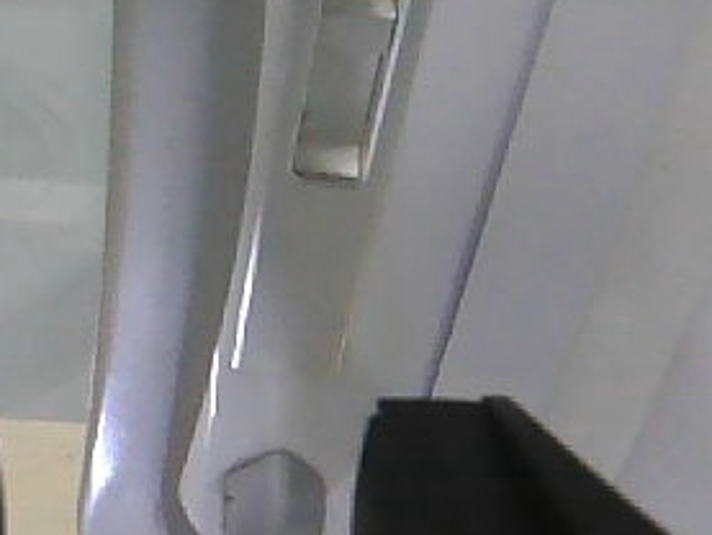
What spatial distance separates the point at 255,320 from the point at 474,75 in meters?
0.077

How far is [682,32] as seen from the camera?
258 millimetres

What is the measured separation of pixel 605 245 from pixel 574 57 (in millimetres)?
55

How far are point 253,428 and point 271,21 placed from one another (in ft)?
0.394

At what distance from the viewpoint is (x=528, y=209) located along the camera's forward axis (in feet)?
0.932

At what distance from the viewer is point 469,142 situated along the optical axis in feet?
0.890

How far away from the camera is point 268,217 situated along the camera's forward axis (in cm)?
27.1

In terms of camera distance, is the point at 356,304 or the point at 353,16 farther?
the point at 356,304

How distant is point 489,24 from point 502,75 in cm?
1.3

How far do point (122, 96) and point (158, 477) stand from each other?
3.50 inches

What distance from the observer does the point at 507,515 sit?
9.7cm

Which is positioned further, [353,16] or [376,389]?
[376,389]

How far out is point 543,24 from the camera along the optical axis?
25.4 cm

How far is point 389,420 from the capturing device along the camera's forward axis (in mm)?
108

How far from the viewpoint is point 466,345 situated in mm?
312

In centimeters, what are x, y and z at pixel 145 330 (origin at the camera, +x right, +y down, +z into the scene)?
(-3.8, 1.2, 23.0)

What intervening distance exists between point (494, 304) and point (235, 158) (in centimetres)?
10.9

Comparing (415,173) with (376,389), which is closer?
(415,173)

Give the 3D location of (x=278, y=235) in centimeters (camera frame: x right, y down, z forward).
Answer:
(-1.7, -0.7, 27.5)

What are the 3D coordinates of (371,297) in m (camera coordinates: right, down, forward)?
(0.003, 0.007, 0.297)

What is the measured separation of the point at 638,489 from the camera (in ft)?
1.207
